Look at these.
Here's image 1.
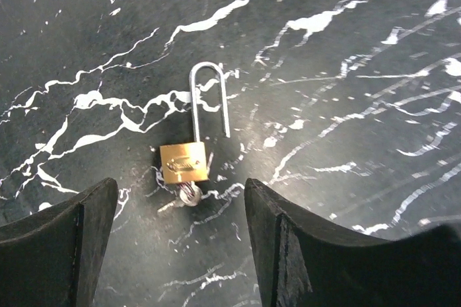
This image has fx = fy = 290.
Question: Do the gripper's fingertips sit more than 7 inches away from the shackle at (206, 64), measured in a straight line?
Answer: no

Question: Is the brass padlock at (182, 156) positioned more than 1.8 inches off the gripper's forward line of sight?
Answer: no

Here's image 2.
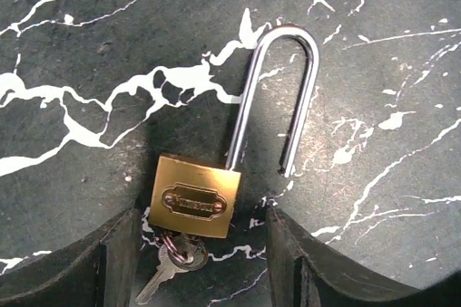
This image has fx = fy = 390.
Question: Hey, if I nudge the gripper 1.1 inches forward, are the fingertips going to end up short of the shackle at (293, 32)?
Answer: yes

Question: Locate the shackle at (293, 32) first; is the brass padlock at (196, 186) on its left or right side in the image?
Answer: left

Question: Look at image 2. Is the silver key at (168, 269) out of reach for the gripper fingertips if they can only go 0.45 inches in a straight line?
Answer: yes

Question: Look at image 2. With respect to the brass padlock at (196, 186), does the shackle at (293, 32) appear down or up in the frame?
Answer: up

